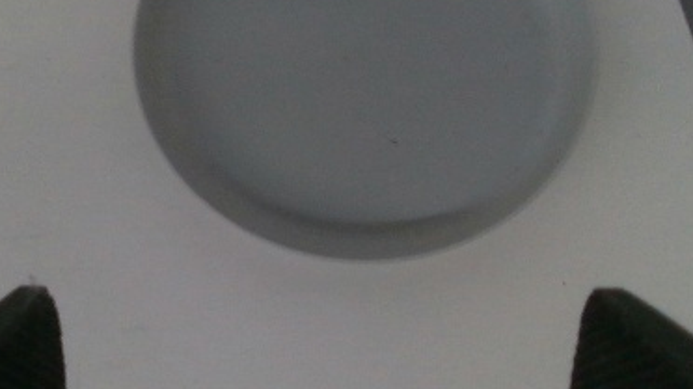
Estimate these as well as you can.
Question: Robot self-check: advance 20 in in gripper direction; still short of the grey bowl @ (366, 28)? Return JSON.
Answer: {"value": false}

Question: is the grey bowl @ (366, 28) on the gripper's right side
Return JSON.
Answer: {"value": true}

